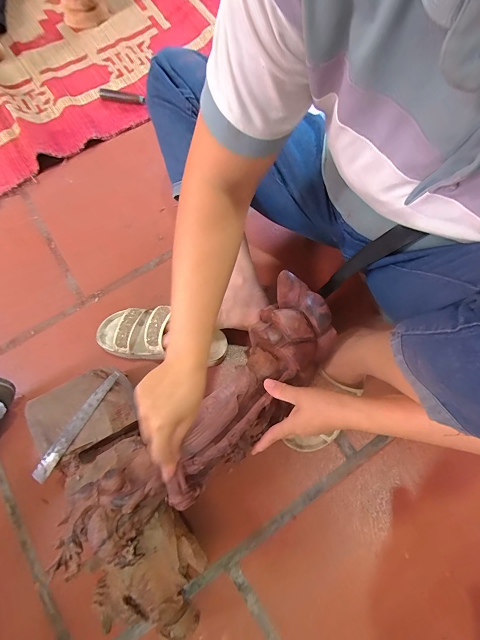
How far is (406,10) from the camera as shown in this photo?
0.149m

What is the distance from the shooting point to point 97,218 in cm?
63.0

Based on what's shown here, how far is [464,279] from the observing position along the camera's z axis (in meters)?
0.214

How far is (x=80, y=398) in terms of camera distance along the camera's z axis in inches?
17.17

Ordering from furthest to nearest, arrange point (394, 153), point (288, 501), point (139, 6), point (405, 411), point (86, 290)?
1. point (139, 6)
2. point (86, 290)
3. point (288, 501)
4. point (405, 411)
5. point (394, 153)

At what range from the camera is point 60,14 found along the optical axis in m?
0.762

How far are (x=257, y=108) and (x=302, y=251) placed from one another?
427 millimetres

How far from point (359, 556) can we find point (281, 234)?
0.586 meters

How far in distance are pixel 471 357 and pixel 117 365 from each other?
1.678 ft

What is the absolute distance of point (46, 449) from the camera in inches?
16.29

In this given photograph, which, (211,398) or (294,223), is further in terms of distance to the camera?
(294,223)

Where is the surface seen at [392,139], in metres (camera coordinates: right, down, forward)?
(0.108, -0.128, 0.207)

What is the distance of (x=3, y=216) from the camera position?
61.7 centimetres

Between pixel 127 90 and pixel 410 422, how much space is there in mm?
907

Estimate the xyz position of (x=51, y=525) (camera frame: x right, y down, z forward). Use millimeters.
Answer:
(-304, 331, 470)

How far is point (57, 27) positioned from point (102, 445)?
1036 millimetres

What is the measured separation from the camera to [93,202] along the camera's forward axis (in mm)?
638

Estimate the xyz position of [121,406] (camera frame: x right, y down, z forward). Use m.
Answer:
(-0.178, 0.131, 0.440)

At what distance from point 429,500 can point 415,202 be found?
48.4cm

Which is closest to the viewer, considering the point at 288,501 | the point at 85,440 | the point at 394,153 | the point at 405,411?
the point at 394,153

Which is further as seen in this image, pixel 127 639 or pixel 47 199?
pixel 47 199

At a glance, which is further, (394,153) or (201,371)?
(201,371)

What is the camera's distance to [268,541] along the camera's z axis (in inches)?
18.39
